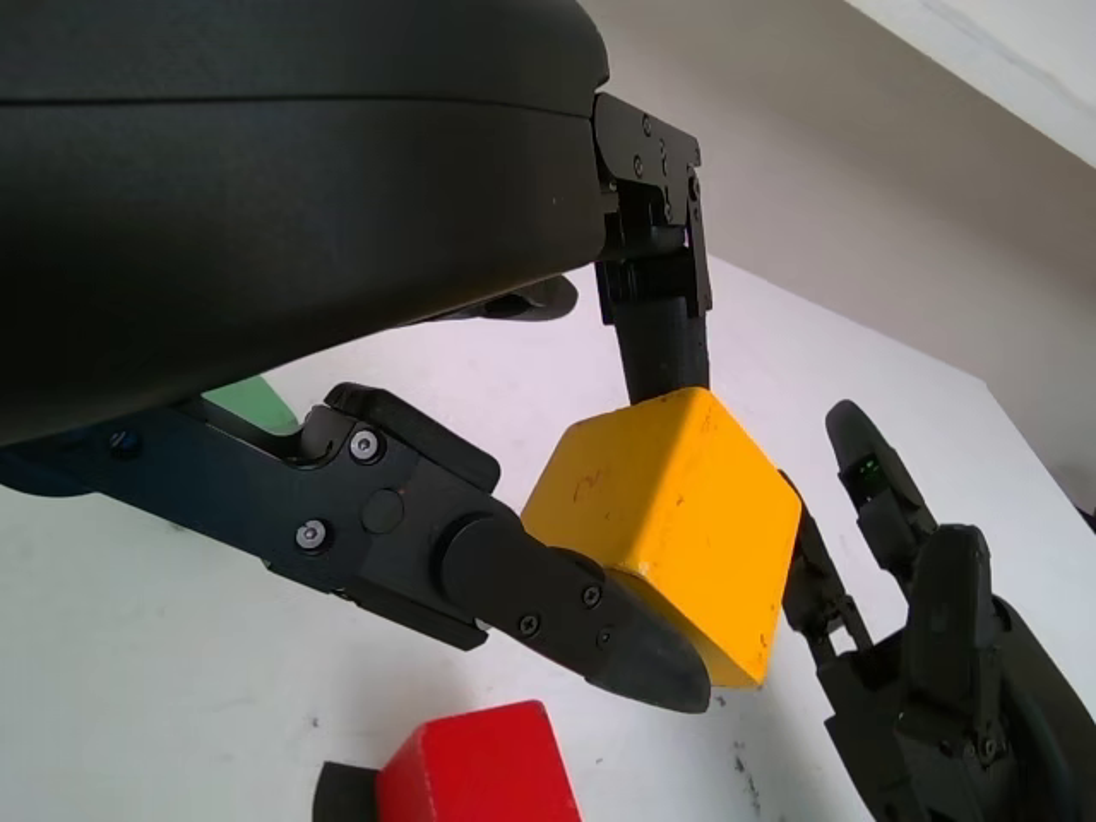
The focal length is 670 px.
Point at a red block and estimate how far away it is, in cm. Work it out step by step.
Pixel: (485, 766)
Endpoints: (391, 762), (560, 762)
Apparent size = 560 - 391 = 169 px
True size ≈ 5.4 cm
Distance from the camera = focal length · true size / apparent size = 670 · 5.4 / 169 = 21.4 cm
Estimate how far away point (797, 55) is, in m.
0.511
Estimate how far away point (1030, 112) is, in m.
0.486
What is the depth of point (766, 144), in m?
0.563
